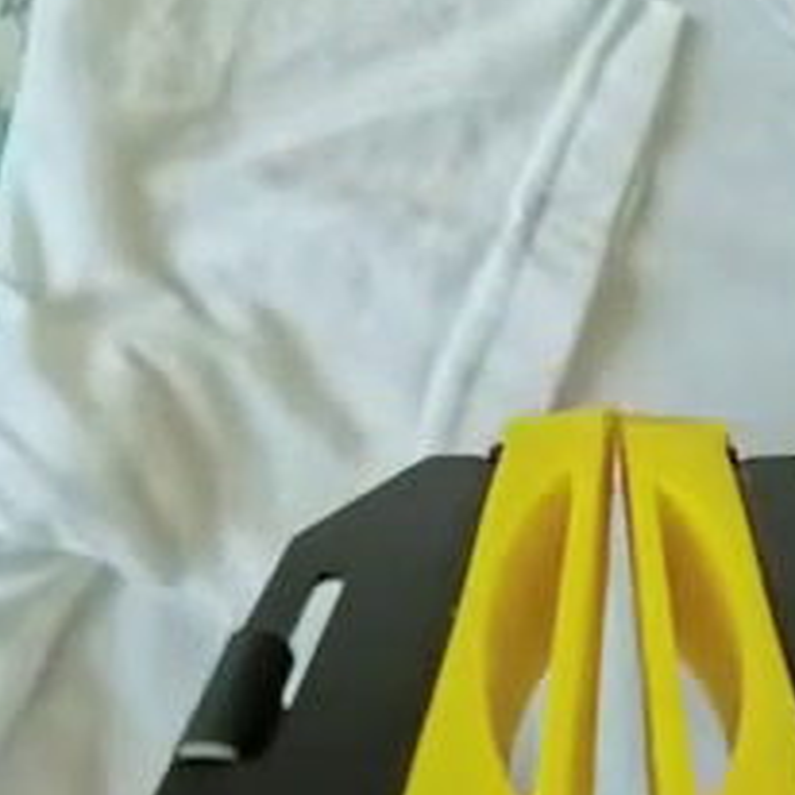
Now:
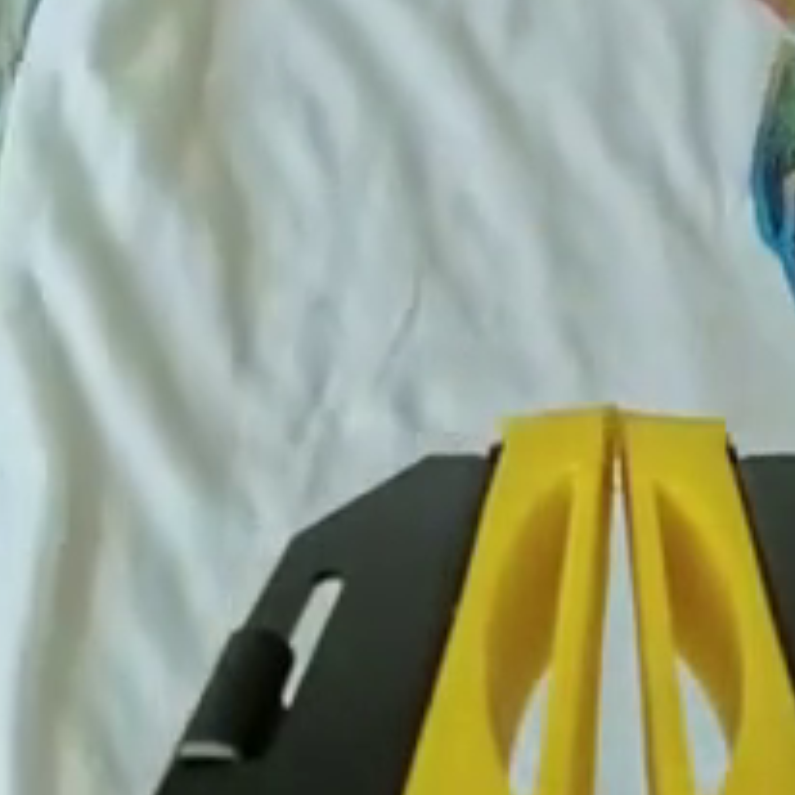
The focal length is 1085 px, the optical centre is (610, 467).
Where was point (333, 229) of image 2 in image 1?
out of view
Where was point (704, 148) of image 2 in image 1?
out of view
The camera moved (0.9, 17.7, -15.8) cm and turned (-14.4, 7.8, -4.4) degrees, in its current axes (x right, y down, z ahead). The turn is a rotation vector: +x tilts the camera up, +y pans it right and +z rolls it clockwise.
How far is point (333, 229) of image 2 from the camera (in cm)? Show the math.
Match in image 1: out of view, so can't triangulate
Estimated depth ≈ 34.1 cm
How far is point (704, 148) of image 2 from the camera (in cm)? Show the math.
Match in image 1: out of view, so can't triangulate
Estimated depth ≈ 44.5 cm
